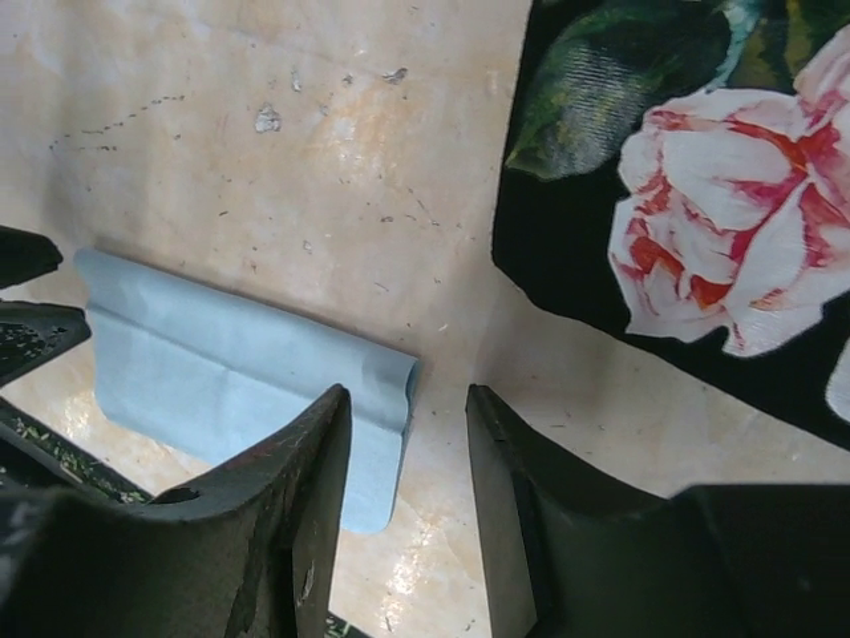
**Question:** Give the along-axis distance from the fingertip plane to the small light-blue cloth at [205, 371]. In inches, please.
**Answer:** 1.1 in

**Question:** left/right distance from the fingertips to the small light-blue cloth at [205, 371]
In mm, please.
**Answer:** 76 mm to the left

